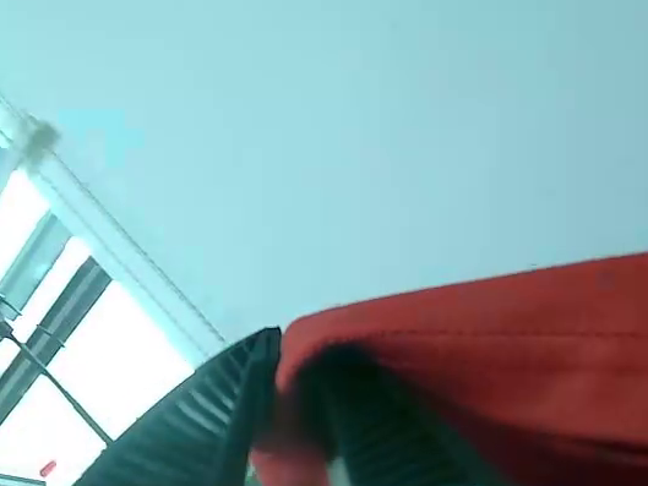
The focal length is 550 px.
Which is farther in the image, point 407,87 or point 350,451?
point 407,87

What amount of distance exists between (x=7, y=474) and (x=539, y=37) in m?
2.75

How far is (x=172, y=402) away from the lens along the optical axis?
0.10 metres

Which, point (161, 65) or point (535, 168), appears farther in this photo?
point (161, 65)

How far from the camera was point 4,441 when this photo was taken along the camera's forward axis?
2397 millimetres

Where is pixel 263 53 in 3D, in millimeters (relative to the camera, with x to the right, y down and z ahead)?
(-65, -205, 598)

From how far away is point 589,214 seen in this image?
54.1 cm

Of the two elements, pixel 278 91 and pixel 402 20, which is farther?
pixel 278 91

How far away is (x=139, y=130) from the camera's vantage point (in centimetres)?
66.6

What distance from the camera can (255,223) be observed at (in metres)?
0.65

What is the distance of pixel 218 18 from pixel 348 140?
194 mm

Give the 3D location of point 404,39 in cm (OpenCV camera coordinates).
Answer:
(8.0, -20.2, 55.4)

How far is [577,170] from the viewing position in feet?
1.75

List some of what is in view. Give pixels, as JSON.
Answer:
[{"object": "red shirt", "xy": [542, 355]}]

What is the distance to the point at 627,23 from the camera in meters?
0.50

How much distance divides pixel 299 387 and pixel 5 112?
746 mm

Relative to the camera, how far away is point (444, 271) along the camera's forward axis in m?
0.60

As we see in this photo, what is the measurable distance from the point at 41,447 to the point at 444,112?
244.1 cm
